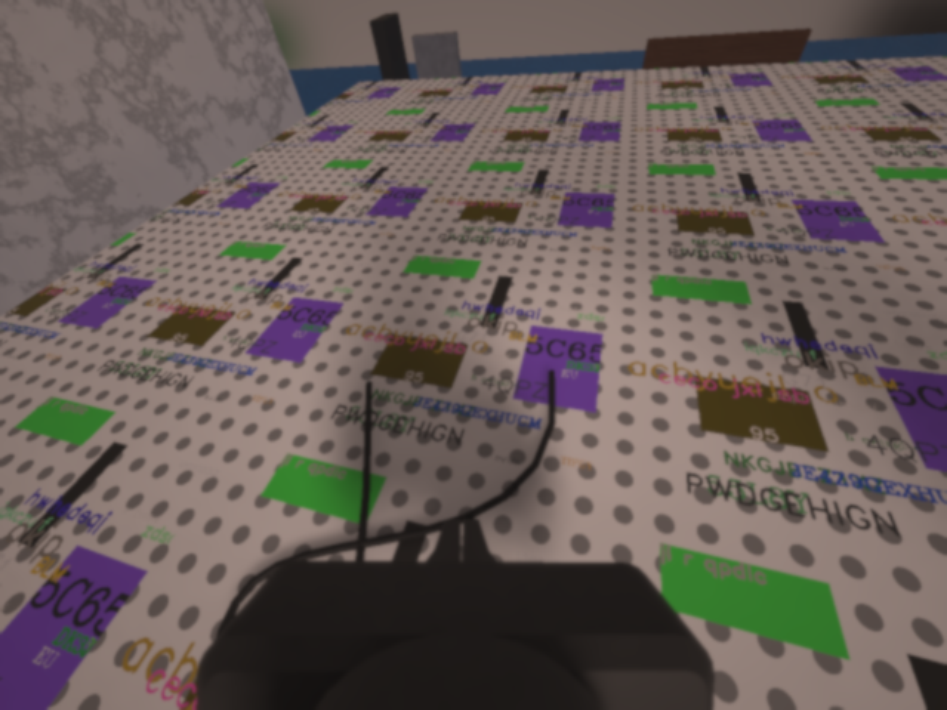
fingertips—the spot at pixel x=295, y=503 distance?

7.8 cm in a straight line.

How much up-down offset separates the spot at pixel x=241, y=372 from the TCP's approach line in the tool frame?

Jog 5.6 cm up.

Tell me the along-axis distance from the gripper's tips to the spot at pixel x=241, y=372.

Approximately 8.3 cm.

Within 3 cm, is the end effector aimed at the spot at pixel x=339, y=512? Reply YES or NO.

NO.

